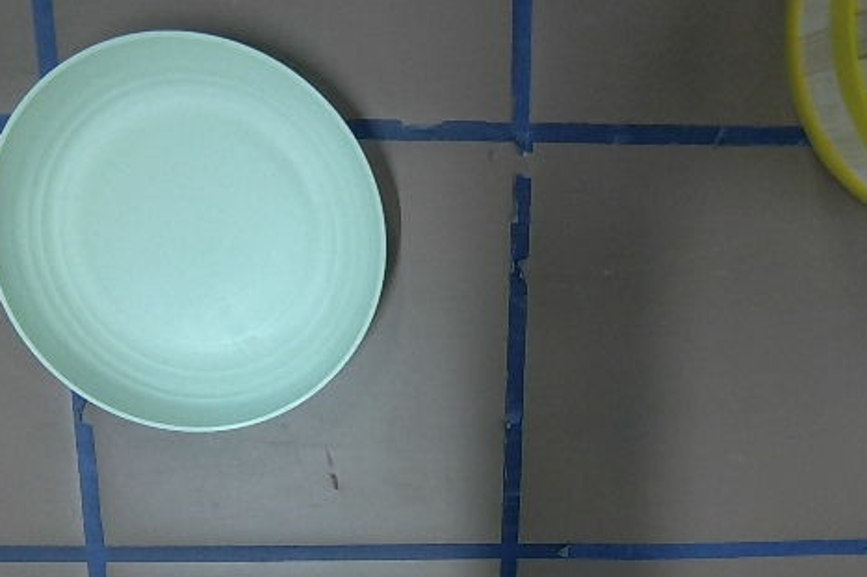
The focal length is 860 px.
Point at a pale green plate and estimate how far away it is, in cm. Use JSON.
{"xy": [182, 212], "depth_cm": 45.0}
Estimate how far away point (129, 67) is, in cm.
41.9
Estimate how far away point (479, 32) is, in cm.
43.9
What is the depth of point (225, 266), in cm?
45.8
